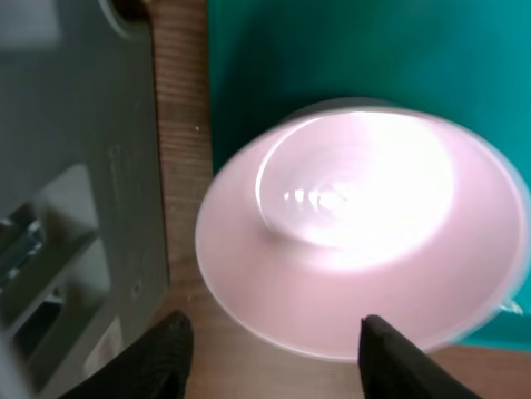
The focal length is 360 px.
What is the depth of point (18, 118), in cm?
8.7
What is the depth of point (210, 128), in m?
0.161
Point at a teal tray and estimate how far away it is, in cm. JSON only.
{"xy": [514, 67], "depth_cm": 13.6}
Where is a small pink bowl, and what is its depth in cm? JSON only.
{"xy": [366, 219], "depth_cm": 15.9}
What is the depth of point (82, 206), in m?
0.119
